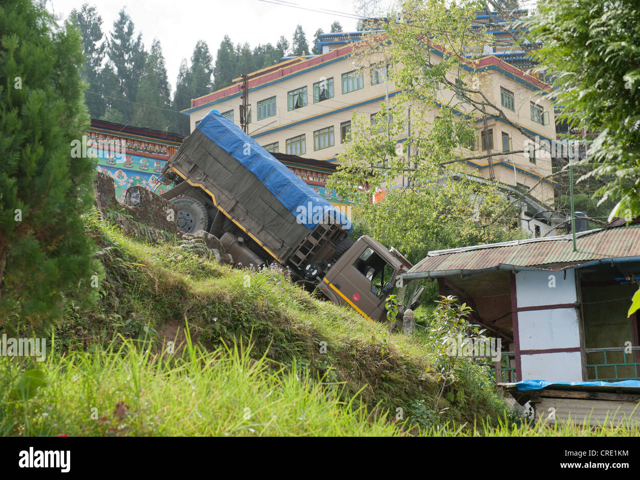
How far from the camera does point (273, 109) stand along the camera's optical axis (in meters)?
40.5

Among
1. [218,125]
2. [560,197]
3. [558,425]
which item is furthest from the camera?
[560,197]

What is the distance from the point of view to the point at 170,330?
7.10m

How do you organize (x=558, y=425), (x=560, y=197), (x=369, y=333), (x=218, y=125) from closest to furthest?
(x=558, y=425) < (x=369, y=333) < (x=218, y=125) < (x=560, y=197)

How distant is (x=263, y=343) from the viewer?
7.41 meters

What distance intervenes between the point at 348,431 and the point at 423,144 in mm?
15426

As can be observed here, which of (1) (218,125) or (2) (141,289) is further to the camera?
(1) (218,125)

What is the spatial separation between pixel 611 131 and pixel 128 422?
11.1ft

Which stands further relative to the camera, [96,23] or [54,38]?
[96,23]

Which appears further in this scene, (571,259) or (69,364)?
(571,259)

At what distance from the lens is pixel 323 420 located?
13.3 feet

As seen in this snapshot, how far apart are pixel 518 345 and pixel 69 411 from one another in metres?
11.3

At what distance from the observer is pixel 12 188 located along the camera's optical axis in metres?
3.70

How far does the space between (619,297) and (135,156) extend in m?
16.4

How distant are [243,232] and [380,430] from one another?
11.5 m

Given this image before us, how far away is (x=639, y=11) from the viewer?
133 inches

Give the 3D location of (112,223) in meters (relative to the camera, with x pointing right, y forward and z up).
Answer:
(-3.43, 9.63, 0.27)

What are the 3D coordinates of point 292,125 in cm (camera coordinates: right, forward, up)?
(-185, 3929, 775)

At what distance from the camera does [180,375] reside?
473 centimetres

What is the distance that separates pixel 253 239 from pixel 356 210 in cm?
672

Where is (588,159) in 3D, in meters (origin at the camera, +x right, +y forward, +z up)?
(1.74, 3.75, 0.52)

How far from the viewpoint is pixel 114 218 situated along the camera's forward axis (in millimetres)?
9804

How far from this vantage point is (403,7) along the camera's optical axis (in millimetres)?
20337
